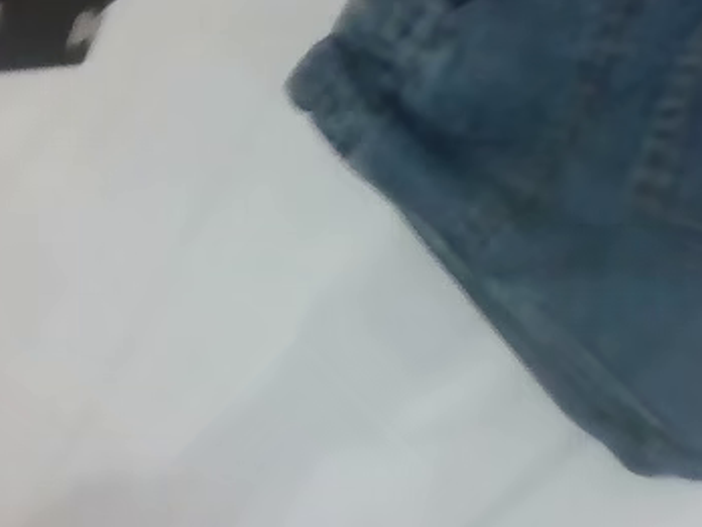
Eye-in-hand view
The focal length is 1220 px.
Does the surface at column 17, row 275 appear deeper in the image than the surface at column 561, row 330?
A) Yes
B) No
Answer: A
Distance of the surface at column 198, row 517 from the lens?
A) 164 cm
B) 57 cm
C) 97 cm
D) 277 cm
Answer: B
Tell me how far into the scene the surface at column 59, row 481 sits, measured from the camera.
A) 62 cm
B) 111 cm
C) 35 cm
D) 20 cm
Answer: A
